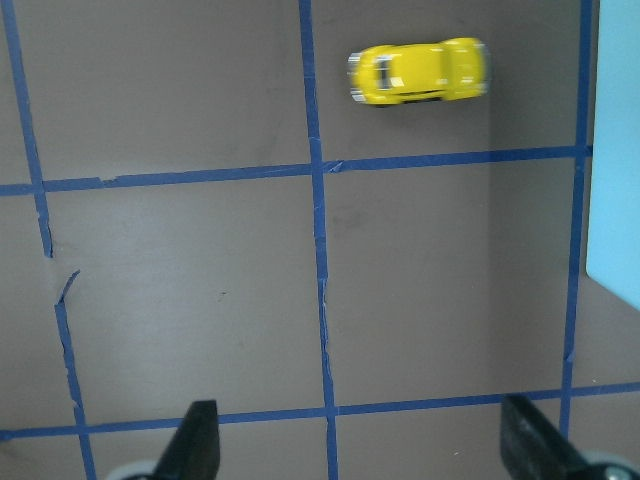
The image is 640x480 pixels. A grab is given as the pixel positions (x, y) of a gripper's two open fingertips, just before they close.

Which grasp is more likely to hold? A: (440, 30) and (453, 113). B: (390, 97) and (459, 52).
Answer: A

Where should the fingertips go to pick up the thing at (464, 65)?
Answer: [[416, 33], [420, 115]]

